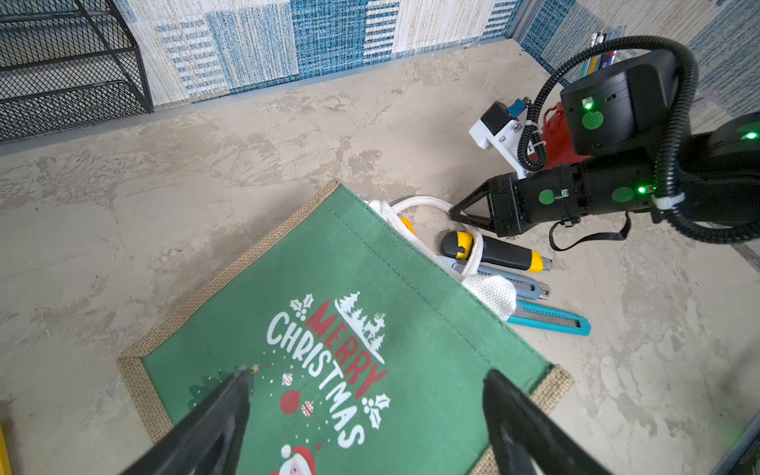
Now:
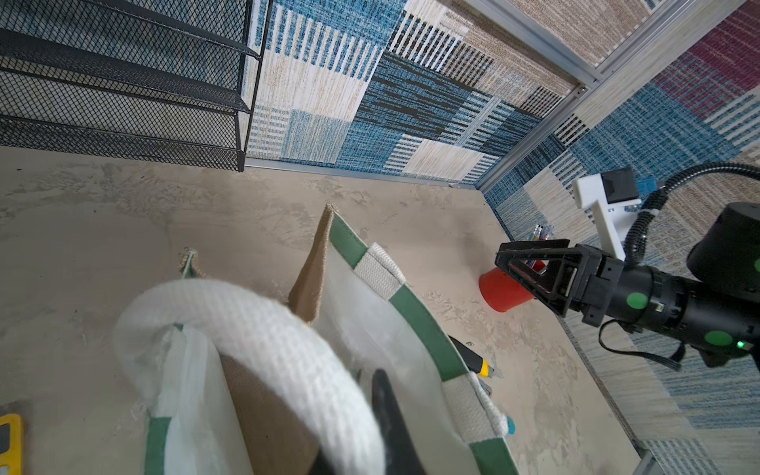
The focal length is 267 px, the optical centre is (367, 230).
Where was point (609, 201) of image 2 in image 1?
moved
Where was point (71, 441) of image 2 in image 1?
[55, 431]
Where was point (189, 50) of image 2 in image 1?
out of view
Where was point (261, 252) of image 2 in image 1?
[218, 200]
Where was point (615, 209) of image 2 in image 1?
moved
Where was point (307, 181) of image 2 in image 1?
[264, 104]
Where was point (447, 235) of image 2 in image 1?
[465, 112]
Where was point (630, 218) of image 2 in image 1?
moved
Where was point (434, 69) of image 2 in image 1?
out of view
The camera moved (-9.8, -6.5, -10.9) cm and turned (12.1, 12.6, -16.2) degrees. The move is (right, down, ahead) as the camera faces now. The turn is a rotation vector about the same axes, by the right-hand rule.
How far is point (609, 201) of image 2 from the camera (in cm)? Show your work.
In image 1: it moved, so can't triangulate
Depth ≈ 27.2 cm
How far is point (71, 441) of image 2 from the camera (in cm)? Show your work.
In image 1: (55, 431)
Lens distortion: small, but non-square pixels can throw off triangulation
Depth ≈ 24.8 cm
